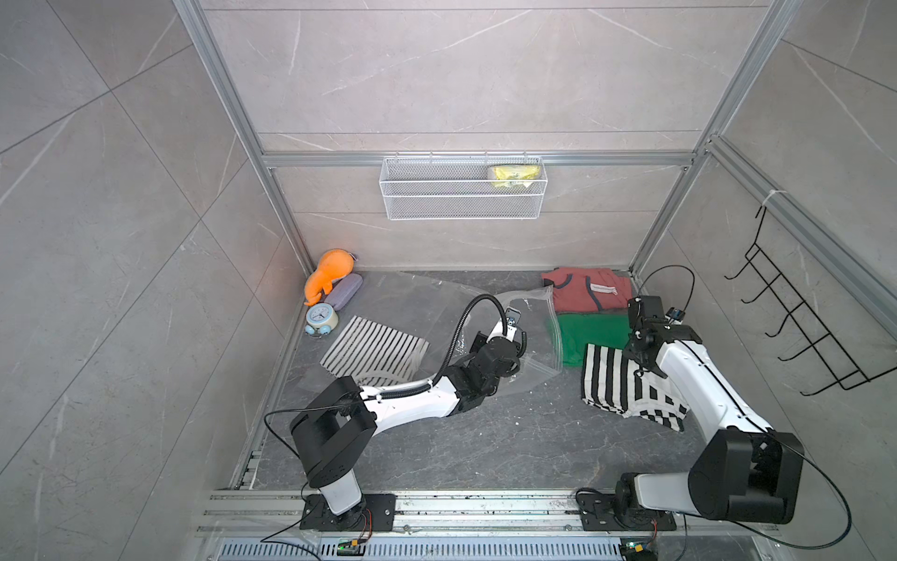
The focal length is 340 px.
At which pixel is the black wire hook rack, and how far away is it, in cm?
(815, 335), 65.9 cm
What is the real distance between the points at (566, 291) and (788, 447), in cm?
76.5
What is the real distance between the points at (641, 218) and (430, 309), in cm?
75.2
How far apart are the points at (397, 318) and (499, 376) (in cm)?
54.1
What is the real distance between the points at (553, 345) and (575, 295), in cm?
22.7
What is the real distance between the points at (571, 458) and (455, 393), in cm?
43.2
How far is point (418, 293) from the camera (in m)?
1.164
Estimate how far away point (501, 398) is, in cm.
92.1
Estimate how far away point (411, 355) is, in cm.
99.2
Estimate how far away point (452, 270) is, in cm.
123.7
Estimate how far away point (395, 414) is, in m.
0.494
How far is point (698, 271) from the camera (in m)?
0.979
